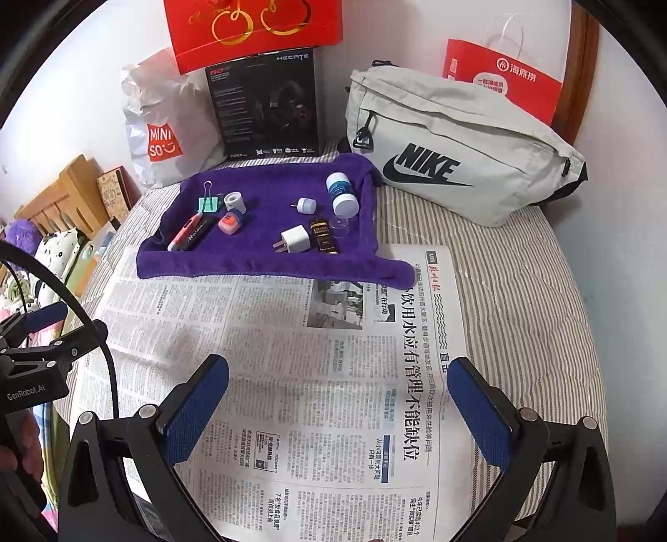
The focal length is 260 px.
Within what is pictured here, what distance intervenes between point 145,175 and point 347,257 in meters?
0.53

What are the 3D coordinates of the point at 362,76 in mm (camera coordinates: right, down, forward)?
(36, -321, 301)

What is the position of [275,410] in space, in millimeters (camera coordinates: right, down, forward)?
(-61, 121, 221)

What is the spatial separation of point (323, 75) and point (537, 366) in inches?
23.60

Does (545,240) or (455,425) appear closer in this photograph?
(455,425)

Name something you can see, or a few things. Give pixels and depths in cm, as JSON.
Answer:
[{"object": "dark label box", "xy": [323, 236], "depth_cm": 33.2}, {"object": "white charger plug", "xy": [295, 239], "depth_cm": 30.9}, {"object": "newspaper", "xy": [292, 375], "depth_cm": 24.2}, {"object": "grey Nike bag", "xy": [455, 142], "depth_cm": 29.9}, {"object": "green binder clip", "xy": [209, 203], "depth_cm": 38.1}, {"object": "white-and-blue bottle", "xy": [343, 195], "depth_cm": 34.2}]

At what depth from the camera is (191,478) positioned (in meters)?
0.17

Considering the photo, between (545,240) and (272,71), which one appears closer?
(272,71)

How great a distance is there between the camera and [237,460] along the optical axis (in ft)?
0.63

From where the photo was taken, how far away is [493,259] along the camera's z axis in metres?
0.32

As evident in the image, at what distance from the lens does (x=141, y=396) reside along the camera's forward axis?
0.702 feet

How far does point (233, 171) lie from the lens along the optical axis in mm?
407

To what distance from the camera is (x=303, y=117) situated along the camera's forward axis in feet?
1.34

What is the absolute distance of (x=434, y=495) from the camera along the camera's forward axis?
16.8cm

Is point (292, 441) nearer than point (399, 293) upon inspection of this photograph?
Yes

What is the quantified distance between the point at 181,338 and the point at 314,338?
166 mm

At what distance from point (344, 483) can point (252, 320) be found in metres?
0.20

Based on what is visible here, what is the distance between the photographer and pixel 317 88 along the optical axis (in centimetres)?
36.5
